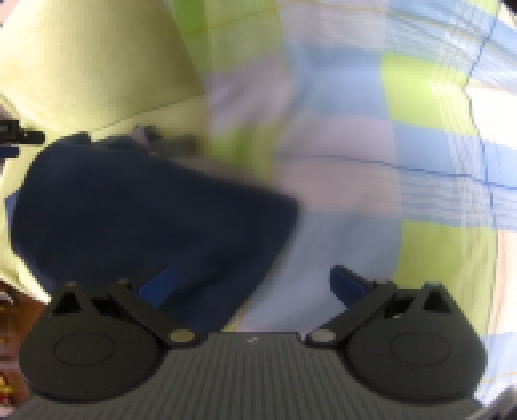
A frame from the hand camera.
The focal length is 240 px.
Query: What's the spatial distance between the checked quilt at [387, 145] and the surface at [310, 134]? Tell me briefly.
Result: They're about 100 mm apart.
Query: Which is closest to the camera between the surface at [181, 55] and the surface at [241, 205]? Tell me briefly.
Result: That's the surface at [241, 205].
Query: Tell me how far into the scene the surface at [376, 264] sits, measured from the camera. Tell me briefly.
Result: The depth is 226 mm.
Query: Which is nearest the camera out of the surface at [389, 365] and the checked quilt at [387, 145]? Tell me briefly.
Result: The surface at [389, 365] sits closer.
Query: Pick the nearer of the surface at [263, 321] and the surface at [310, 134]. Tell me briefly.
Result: Going with the surface at [263, 321].
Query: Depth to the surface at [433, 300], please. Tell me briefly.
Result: Roughly 74 mm.
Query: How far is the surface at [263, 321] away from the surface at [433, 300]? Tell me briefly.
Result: It's about 188 mm.
